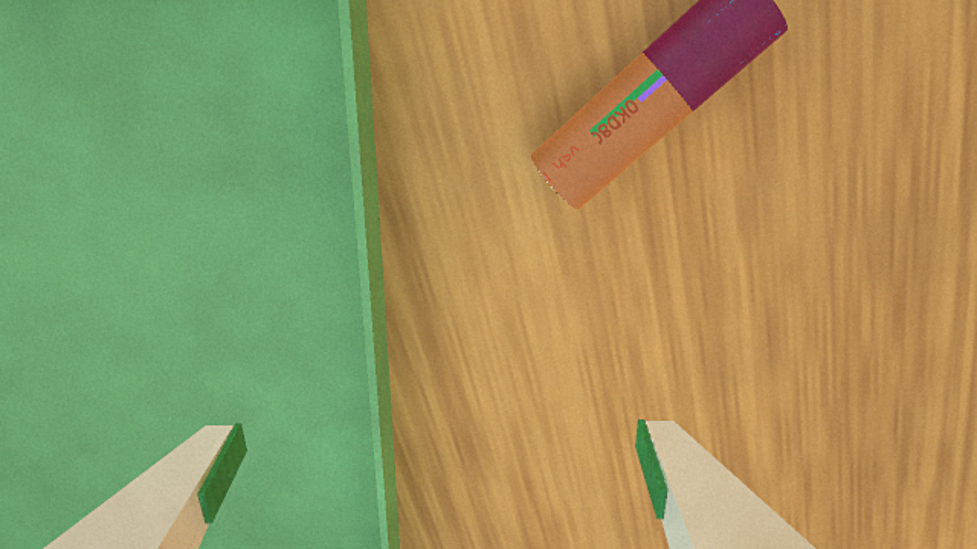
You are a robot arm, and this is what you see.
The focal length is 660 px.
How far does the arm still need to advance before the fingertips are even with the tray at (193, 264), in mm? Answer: 96 mm
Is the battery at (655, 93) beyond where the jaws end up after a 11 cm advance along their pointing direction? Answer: no
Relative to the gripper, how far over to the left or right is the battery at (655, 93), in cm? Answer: 5.2 cm to the right
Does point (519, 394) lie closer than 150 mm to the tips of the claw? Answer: yes
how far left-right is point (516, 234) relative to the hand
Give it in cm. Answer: 1.8 cm to the right
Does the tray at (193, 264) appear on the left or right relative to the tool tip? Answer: left
